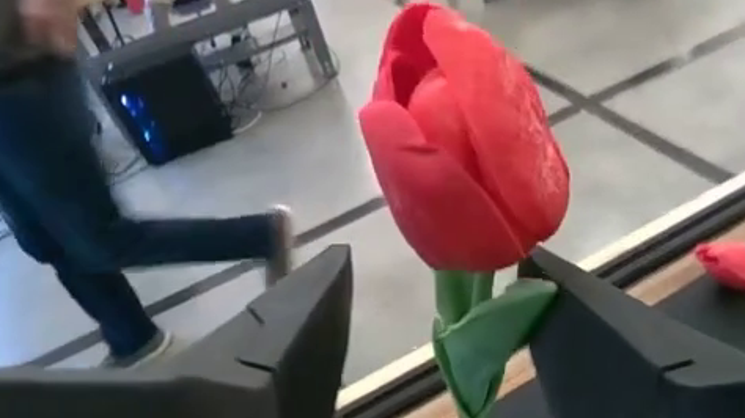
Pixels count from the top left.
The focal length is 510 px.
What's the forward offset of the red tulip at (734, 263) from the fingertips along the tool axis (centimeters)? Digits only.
24.1
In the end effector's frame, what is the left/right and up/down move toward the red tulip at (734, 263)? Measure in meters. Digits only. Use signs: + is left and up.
[-0.245, -0.131]
